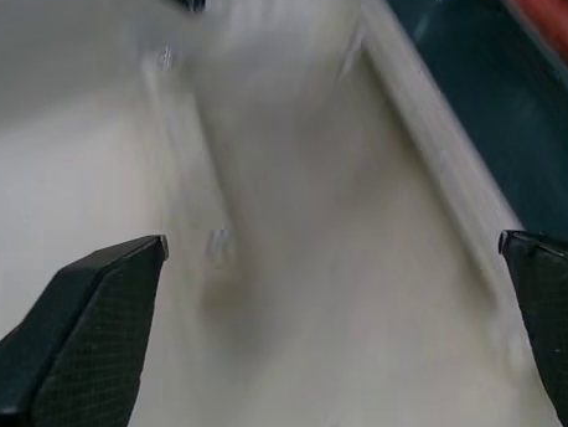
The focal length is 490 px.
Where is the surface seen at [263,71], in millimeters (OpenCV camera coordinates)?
(-12, -88, 303)

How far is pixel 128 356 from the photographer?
0.083 metres

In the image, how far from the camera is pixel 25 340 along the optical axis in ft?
0.211

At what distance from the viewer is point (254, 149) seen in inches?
10.67

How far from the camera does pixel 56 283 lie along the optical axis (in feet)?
0.243

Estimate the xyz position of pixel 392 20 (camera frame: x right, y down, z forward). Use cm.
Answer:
(6.1, -10.8, 27.0)

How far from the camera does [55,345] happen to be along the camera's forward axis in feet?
0.206

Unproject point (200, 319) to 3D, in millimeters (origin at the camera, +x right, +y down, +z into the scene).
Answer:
(-35, 45, 210)

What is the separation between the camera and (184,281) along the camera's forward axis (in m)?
0.218

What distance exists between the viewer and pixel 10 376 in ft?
0.196

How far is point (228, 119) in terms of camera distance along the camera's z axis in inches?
11.00

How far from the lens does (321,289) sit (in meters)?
0.230

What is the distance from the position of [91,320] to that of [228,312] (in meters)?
0.147
